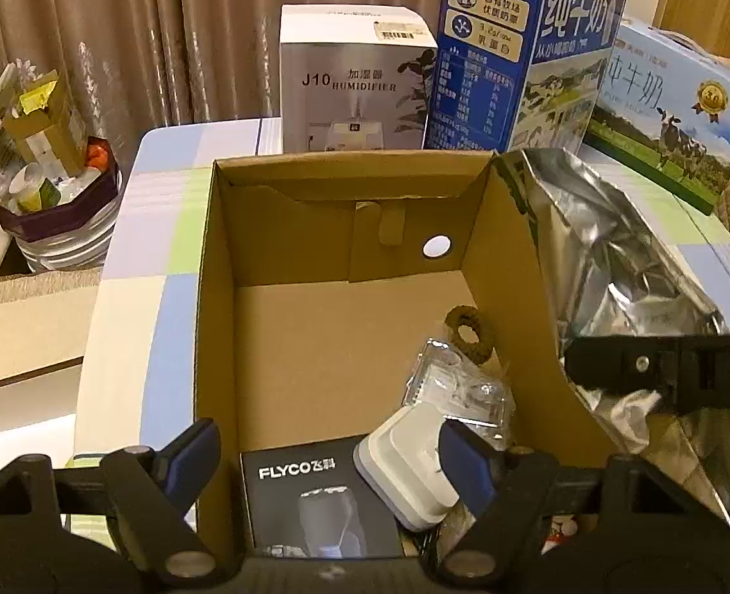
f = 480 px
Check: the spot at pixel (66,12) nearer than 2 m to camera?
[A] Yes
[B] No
[A] Yes
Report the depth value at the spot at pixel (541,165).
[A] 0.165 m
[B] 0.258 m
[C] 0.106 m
[A] 0.165 m
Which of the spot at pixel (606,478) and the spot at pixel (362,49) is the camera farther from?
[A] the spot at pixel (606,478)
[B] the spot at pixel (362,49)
[B] the spot at pixel (362,49)
